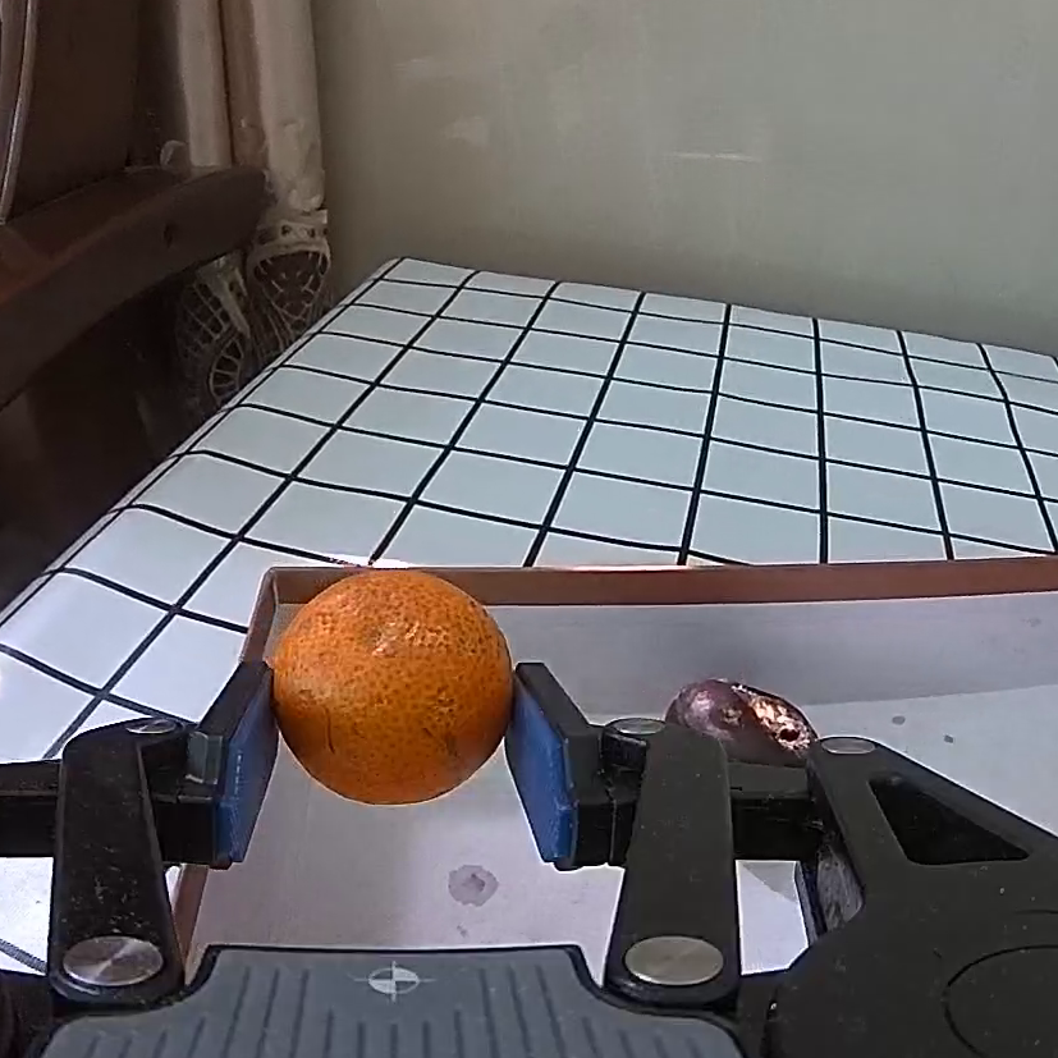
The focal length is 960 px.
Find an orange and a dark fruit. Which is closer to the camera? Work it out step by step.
Orange: at (392, 671), depth ≈ 13.3 cm
Dark fruit: at (761, 729), depth ≈ 19.5 cm
Compare the depths: 13.3 < 19.5
Closer: orange
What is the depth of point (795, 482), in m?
0.333
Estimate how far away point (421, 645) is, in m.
0.135
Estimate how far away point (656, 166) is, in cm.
49.7
